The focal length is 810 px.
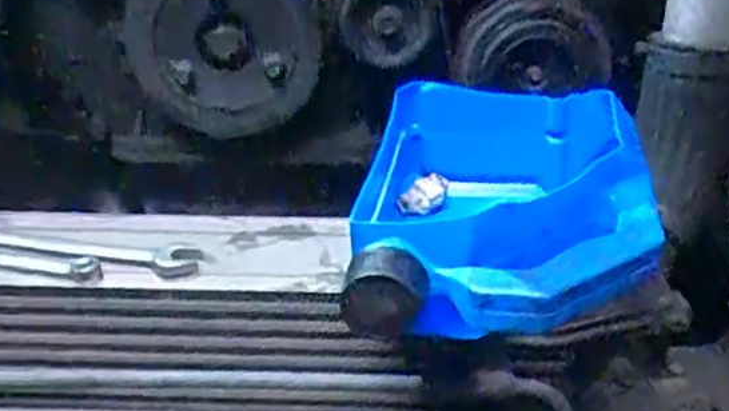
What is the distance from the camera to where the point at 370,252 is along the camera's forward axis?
38.8 cm

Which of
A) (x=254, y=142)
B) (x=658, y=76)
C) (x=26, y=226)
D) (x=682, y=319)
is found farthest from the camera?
(x=254, y=142)

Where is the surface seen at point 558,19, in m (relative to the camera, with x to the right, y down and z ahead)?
(0.143, -0.137, 0.596)

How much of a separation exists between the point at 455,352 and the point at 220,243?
6.46 inches

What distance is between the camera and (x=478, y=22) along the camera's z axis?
61.3cm

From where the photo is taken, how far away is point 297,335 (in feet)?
1.586

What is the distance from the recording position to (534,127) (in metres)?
0.546

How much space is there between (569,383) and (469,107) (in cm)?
18.9

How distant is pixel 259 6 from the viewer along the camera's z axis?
570 millimetres

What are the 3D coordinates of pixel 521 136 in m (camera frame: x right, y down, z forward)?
(0.107, -0.047, 0.551)

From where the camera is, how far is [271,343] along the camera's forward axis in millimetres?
485

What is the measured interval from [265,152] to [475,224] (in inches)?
11.96

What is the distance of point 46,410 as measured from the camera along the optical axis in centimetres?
48.7

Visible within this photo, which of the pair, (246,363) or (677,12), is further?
(677,12)

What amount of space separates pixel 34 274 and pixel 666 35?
45.5 centimetres

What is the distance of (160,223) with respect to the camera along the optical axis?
0.534 meters

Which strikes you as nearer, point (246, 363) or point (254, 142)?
point (246, 363)

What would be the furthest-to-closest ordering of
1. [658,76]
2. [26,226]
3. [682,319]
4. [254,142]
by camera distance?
[254,142] → [658,76] → [26,226] → [682,319]

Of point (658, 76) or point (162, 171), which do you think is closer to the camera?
point (658, 76)

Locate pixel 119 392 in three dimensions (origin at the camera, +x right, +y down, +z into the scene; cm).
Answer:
(-14.8, 11.3, 48.9)

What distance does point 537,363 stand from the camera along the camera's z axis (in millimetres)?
472

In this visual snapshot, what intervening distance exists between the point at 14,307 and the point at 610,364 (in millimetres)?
356
